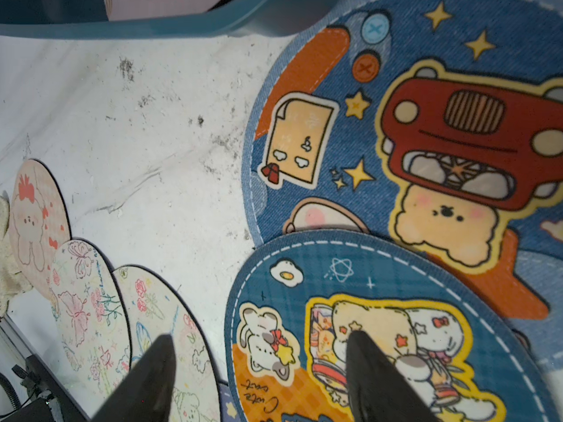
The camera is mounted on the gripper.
The blue car-bear coaster at pixel <484, 138> sits 12 centimeters from the gripper's fingertips.
Aligning the TCP with the blue-orange animal coaster at pixel <389, 329> requires a shift to the right.
Along where the gripper points, the separation between its tips and the blue-orange animal coaster at pixel <389, 329> is 5 centimeters.
